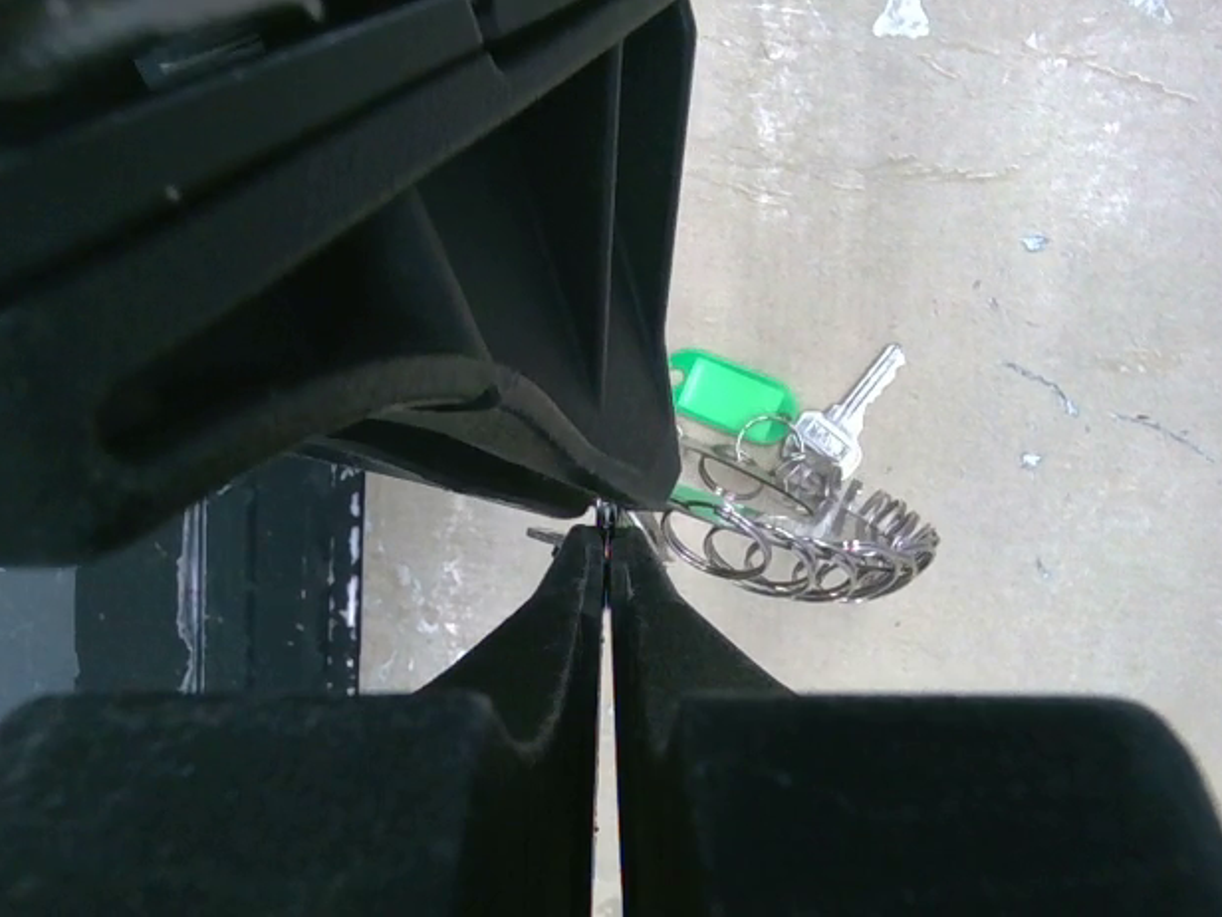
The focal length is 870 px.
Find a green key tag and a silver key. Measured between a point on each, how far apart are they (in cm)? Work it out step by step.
Green key tag: pixel (721, 395), depth: about 28.9 cm
Silver key: pixel (832, 425), depth: about 29.0 cm
Difference across the image: about 3.9 cm
Depth difference = 29.0 - 28.9 = 0.1 cm
Distance = sqrt(difference across the image^2 + depth difference^2) = sqrt(3.9^2 + 0.1^2) = 3.9 cm
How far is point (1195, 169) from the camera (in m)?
0.270
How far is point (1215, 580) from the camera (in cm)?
27.8
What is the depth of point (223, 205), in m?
0.048
